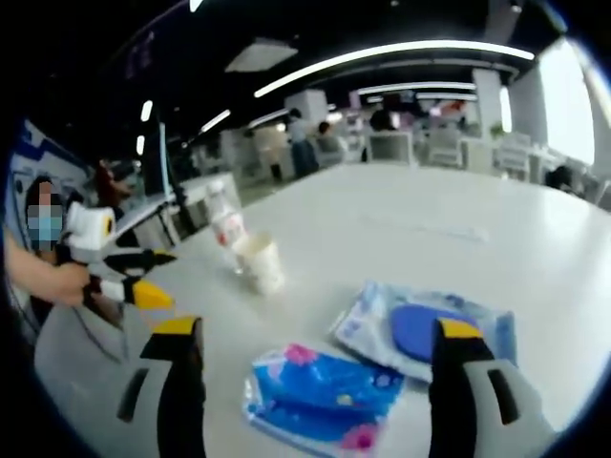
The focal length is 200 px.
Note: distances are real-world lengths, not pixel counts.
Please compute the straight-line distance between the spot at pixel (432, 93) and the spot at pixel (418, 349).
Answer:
~234.5 in
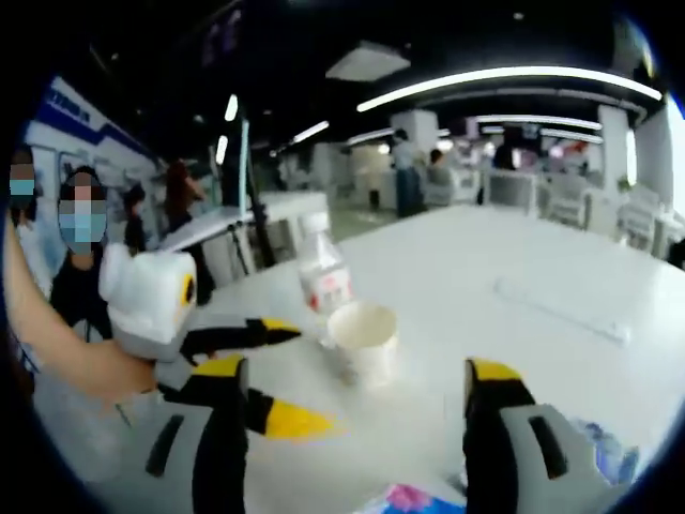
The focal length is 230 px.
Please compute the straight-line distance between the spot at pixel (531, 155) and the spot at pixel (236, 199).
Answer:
~130.6 in
